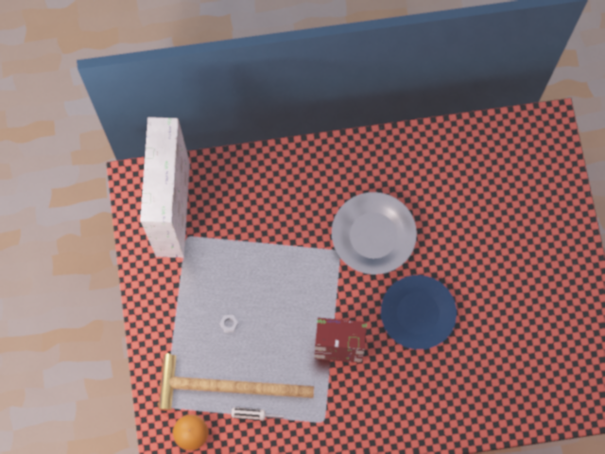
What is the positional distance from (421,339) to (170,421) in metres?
0.532

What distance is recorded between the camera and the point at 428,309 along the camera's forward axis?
272.7 centimetres

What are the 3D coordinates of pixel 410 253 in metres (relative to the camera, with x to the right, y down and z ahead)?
(0.223, 0.054, 2.739)

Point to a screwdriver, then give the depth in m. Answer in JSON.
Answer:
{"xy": [251, 413], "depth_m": 2.652}

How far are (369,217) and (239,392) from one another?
0.455 meters

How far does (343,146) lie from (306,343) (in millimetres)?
432

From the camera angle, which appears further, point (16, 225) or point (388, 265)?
point (16, 225)

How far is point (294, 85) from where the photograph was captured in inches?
112.95

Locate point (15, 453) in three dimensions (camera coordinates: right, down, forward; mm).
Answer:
(-705, 556, 3267)

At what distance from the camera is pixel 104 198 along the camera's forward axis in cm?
344.0

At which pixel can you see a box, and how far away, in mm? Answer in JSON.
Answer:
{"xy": [339, 340], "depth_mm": 2550}

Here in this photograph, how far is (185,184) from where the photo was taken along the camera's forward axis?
9.003 ft

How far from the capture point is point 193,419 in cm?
261.4

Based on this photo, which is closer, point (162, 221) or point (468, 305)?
point (162, 221)

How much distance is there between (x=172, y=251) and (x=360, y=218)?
1.305 ft

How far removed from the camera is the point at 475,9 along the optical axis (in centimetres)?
265.0

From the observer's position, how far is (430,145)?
2.825 meters

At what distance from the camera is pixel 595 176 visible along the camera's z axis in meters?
3.457

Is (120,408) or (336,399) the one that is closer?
(336,399)
